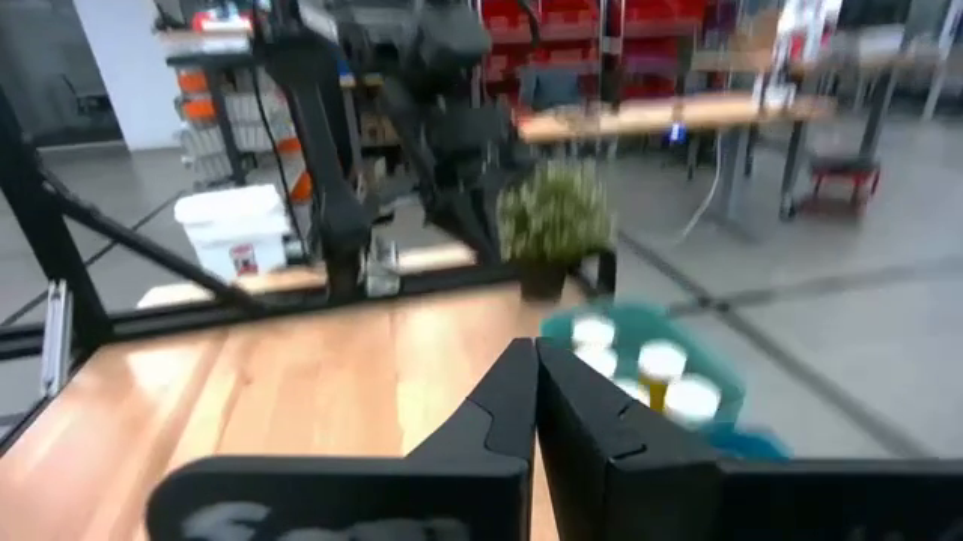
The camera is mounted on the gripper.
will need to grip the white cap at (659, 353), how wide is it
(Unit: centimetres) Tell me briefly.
About 4.5 cm.

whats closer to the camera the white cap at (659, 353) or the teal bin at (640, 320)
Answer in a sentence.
The white cap is the nearer one.

